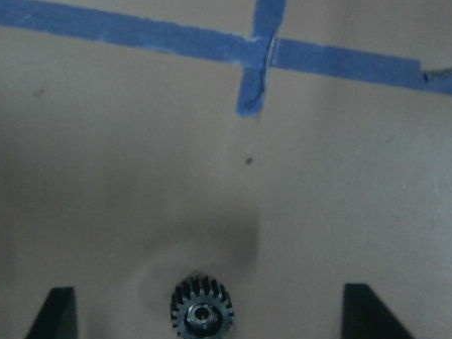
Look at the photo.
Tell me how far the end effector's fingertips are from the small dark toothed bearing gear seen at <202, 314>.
0.010 m
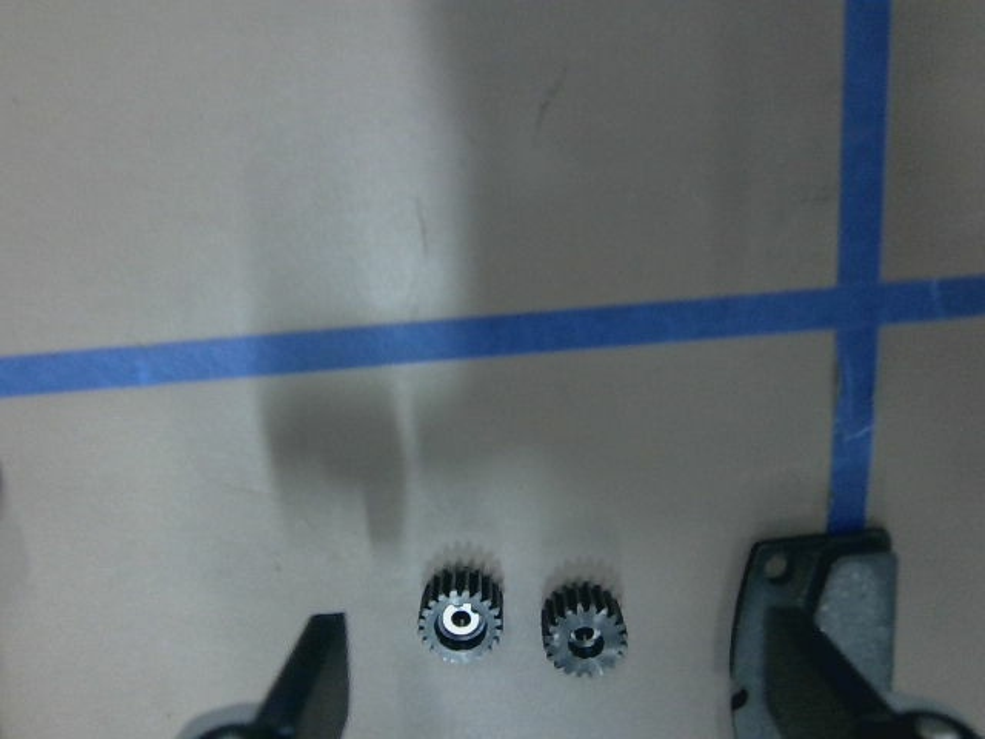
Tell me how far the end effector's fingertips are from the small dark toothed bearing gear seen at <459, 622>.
0.034 m
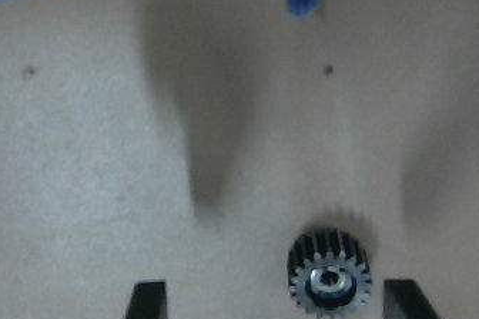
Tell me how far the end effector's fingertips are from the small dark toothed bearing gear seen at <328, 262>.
0.022 m
